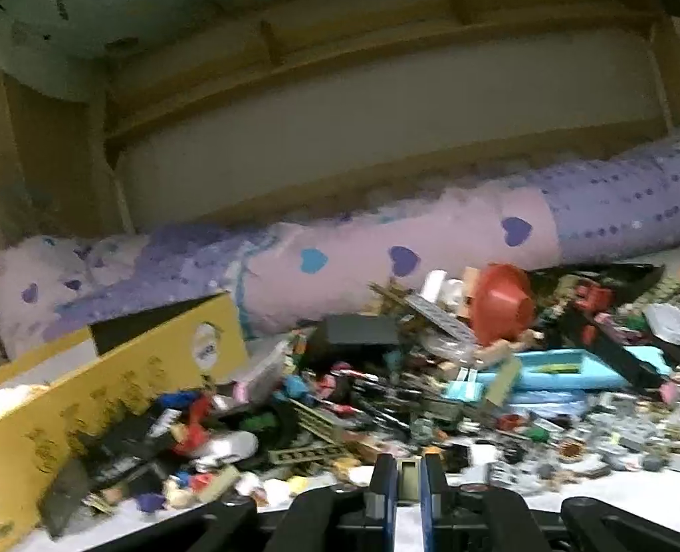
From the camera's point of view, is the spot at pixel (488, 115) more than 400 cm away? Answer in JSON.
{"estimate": false}
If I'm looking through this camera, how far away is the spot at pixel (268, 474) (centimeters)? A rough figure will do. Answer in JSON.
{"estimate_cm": 30}
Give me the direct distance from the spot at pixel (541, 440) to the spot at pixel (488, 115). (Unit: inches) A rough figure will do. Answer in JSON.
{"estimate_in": 56}
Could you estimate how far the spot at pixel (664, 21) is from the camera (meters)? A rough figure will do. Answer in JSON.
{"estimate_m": 1.23}
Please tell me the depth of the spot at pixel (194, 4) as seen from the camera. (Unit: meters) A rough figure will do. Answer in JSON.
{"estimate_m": 1.26}
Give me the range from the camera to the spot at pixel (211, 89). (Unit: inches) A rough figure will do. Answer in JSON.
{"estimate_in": 60}
